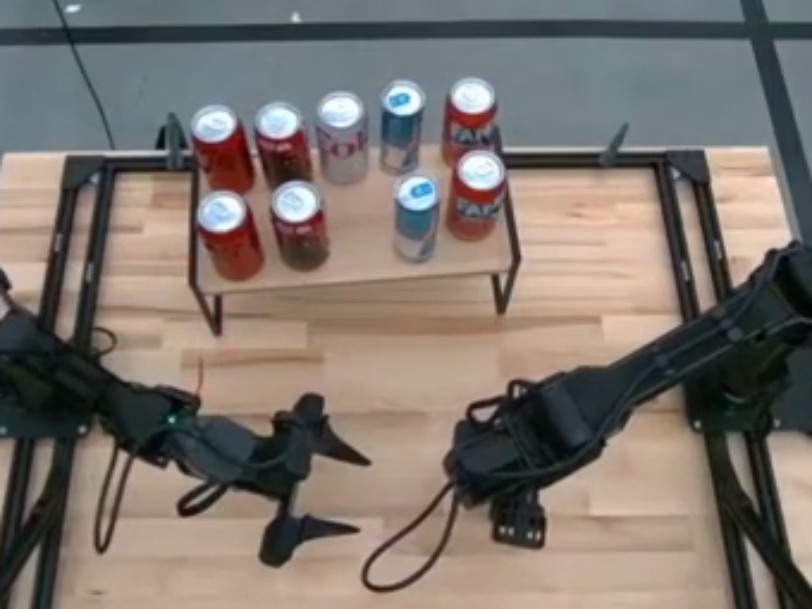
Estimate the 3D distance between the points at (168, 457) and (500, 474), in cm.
33.4
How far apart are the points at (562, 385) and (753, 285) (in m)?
0.181
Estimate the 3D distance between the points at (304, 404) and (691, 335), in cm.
42.6
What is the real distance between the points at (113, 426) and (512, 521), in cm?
42.4
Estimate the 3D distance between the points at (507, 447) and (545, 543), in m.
0.155
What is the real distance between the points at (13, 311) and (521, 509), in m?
0.539
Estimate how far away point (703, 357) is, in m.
0.644
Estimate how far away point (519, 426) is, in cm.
70.9
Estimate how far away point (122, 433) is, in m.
0.772
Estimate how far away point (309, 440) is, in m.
0.796
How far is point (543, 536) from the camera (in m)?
0.791
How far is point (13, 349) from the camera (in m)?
0.676
